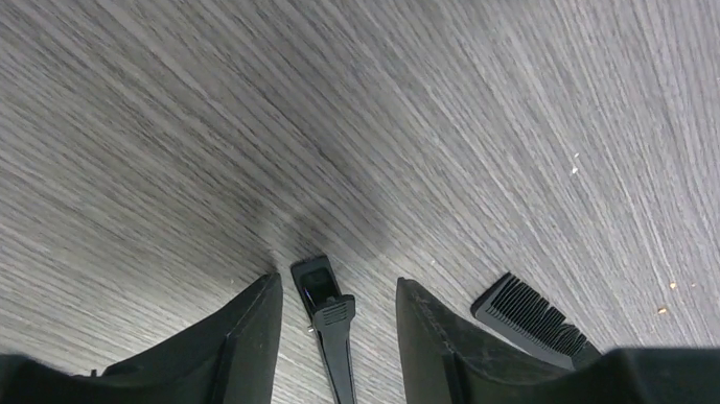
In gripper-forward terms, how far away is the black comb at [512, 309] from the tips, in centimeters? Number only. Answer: 1.9
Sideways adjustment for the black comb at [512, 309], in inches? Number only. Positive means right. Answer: 3.1
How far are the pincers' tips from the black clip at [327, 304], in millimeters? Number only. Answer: 12
